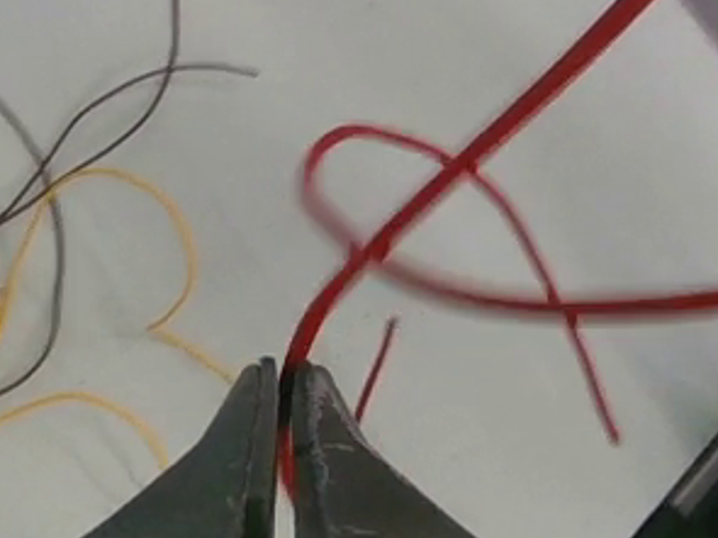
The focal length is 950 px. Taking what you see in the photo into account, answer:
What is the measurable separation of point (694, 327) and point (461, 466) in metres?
0.194

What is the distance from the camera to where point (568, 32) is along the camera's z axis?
60.3 centimetres

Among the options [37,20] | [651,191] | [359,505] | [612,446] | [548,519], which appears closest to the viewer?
[359,505]

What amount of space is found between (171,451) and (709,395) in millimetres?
313

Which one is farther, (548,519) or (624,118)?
(624,118)

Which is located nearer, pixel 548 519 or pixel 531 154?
pixel 548 519

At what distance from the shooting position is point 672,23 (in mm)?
668

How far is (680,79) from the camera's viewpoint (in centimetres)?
64.4

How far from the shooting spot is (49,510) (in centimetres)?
33.5

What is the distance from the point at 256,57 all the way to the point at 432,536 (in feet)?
1.347

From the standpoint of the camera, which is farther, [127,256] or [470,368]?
[470,368]

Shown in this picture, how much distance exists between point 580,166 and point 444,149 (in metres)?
0.098

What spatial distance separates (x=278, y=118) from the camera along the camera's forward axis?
1.512 feet

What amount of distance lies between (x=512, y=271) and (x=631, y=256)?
90mm

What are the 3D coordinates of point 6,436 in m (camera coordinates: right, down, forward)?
(-0.129, 0.061, 0.338)

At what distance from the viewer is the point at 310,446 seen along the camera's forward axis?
0.361 ft

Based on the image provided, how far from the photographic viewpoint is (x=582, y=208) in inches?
21.41

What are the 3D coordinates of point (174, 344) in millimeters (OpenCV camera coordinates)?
(-76, 31, 386)

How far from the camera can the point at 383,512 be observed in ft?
0.297

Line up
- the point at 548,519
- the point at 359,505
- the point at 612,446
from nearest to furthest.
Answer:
the point at 359,505
the point at 548,519
the point at 612,446

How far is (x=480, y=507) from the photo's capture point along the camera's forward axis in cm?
43.0

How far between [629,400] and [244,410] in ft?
1.345

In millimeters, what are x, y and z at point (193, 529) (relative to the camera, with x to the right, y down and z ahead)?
(-15, 24, 85)
